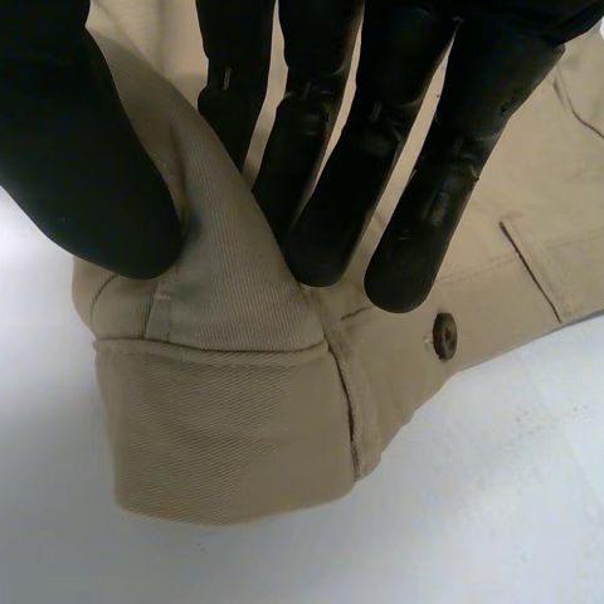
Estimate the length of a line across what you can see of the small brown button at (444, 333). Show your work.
Physical size: about 2.1 cm
Edges: (444, 312), (444, 361)
Size in pixels = 361 - 312 = 49 px
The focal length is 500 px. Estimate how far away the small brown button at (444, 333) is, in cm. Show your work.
Depth = focal length * physical size / size in pixels = 500 * 2.1 / 49 = 21.4 cm
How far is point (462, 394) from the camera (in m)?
0.21
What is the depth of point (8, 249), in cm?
16.7
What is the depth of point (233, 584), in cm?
14.7
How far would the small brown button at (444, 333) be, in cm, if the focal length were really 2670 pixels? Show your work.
Depth = focal length * physical size / size in pixels = 2670 * 2.1 / 49 = 114.4 cm
